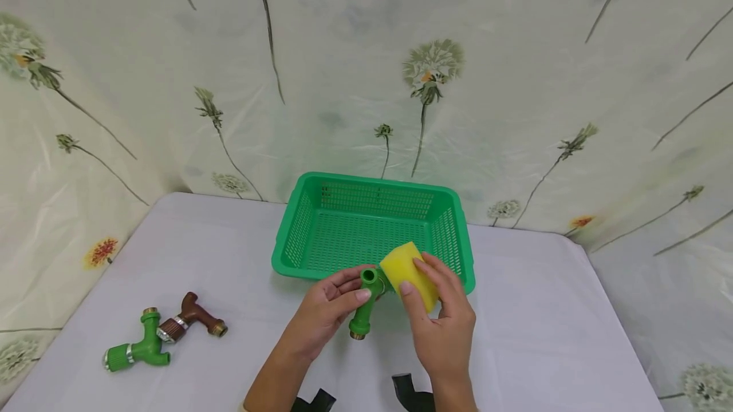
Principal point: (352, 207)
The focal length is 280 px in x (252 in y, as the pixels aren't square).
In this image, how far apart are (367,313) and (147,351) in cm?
35.9

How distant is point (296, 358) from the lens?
0.338 metres

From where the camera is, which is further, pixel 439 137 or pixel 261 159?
pixel 261 159

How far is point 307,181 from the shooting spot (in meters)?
0.598

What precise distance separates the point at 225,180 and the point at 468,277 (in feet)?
1.746

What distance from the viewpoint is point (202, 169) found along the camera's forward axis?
0.602 metres

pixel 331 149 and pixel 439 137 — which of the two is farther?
pixel 331 149

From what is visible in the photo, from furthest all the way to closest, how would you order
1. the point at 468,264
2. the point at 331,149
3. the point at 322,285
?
the point at 331,149, the point at 468,264, the point at 322,285

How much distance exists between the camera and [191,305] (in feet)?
1.639

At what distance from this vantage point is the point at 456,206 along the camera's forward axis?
579 millimetres

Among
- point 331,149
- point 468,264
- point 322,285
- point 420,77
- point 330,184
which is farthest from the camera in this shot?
point 330,184

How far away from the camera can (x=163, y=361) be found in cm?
44.1

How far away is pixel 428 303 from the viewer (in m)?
0.345

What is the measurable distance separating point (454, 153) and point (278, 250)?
1.220ft

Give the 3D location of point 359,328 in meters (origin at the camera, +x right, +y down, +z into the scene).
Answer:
(0.009, 0.169, 0.355)

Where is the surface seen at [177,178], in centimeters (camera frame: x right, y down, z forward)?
(-39.3, -7.1, 63.7)

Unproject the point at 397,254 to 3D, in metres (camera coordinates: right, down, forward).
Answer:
(0.059, 0.070, 0.370)

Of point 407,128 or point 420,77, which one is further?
point 407,128

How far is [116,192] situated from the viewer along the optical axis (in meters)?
0.527

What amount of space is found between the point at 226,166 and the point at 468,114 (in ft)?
1.542

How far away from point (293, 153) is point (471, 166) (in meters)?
0.349

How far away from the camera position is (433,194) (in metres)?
0.622

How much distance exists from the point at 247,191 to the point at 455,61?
0.501 metres
